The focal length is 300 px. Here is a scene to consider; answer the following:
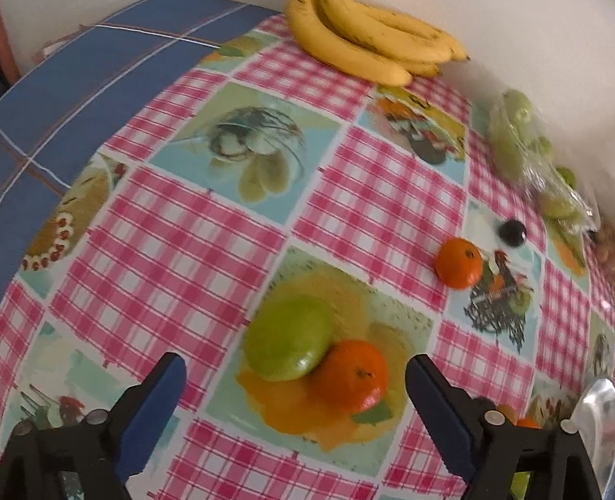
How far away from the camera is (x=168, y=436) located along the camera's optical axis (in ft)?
0.422

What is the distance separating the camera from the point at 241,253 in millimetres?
181

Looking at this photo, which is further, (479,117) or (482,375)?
(479,117)

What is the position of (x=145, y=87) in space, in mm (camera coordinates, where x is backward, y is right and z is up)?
(-226, -154, 163)

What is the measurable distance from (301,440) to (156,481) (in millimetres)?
92

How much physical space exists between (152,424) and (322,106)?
0.265 metres

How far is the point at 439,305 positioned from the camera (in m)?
0.198

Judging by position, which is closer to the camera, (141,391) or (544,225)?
(141,391)

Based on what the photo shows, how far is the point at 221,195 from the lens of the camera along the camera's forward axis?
7.62 inches

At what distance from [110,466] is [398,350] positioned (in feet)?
0.569

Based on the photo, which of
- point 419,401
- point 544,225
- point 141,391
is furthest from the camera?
point 544,225

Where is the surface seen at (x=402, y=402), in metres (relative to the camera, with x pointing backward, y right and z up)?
(-0.165, 0.063, -0.097)

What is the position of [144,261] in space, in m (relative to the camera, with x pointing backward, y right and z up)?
(-0.166, -0.102, -0.006)

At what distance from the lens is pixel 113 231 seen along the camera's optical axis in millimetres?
168

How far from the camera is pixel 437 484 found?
144 millimetres

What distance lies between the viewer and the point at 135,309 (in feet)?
0.503

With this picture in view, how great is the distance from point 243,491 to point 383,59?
38.9 cm

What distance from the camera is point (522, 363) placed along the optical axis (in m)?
0.195

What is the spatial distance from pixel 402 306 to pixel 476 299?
0.238 feet

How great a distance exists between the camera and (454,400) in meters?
0.070

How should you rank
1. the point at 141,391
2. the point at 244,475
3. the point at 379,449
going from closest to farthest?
the point at 141,391 < the point at 244,475 < the point at 379,449

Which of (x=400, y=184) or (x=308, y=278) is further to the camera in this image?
(x=400, y=184)

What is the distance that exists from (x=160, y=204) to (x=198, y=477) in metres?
0.175
